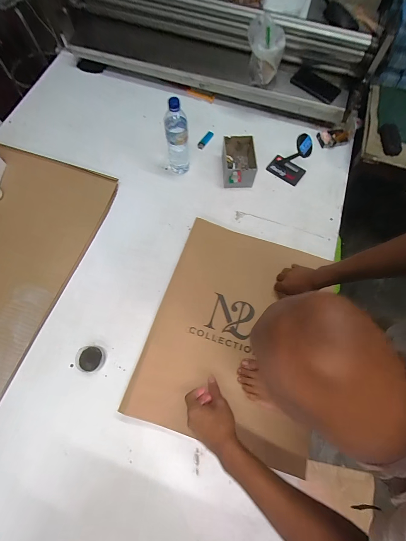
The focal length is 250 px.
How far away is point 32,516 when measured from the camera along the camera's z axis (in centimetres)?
50.4

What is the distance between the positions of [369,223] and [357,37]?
1.712 ft

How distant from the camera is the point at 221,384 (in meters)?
0.584

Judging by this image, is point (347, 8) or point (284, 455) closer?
point (284, 455)

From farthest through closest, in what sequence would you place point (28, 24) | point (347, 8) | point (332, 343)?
point (28, 24) > point (347, 8) > point (332, 343)

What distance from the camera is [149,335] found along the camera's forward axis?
605 millimetres

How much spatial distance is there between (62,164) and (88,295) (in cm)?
43.4

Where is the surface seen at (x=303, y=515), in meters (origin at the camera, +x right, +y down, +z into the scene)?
(0.131, 0.321, 0.308)

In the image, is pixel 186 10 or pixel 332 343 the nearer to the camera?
pixel 332 343

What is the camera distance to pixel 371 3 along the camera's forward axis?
79.6cm

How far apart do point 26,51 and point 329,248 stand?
166.8 cm

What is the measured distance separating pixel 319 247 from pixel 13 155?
0.992 m

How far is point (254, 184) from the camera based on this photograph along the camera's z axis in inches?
33.03

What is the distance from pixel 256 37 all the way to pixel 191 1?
0.228 m

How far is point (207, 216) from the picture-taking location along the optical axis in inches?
31.95

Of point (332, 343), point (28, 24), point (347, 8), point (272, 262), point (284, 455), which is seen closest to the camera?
point (332, 343)

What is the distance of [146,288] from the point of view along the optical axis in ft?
2.362

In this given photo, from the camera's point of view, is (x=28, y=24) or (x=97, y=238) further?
(x=28, y=24)

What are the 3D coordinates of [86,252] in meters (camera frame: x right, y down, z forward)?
(-0.337, -0.049, 0.736)

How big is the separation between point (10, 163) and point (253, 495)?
1043mm

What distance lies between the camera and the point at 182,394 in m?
0.566

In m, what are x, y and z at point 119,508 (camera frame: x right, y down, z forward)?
(-0.179, 0.510, 0.513)

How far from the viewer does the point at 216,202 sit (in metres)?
0.817
